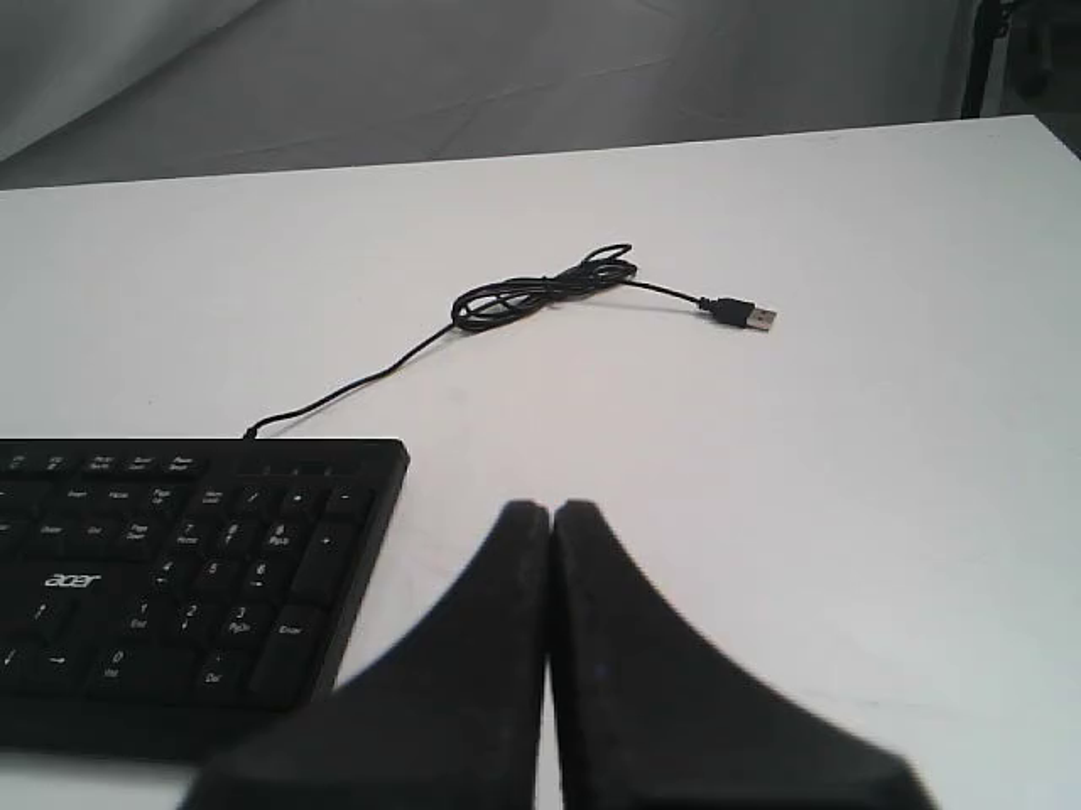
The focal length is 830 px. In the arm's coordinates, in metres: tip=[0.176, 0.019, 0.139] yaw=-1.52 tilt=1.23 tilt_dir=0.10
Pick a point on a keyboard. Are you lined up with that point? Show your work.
Keyboard: at (188, 559)
Going straight down, the gripper lands: below the picture
Offset right in the picture ≈ -0.154 m
Offset up in the picture ≈ 0.130 m
Picture right, in the arm's axes = (cos(yaw), sin(yaw)) = (cos(-1.52), sin(-1.52)) = (0.051, -0.999)
Picture up, in the arm's axes = (-sin(yaw), cos(yaw)) = (0.999, 0.051)
Move = offset right * picture right + offset up * picture up = -0.154 * (0.051, -0.999) + 0.130 * (0.999, 0.051) = (0.122, 0.160) m
Goal = tip + move = (0.176, 0.019) + (0.122, 0.160) = (0.298, 0.179) m
Length of the move = sqrt(0.122^2 + 0.160^2) = 0.201 m
Lined up (within 0.02 m)? 0.201 >= 0.02, so no
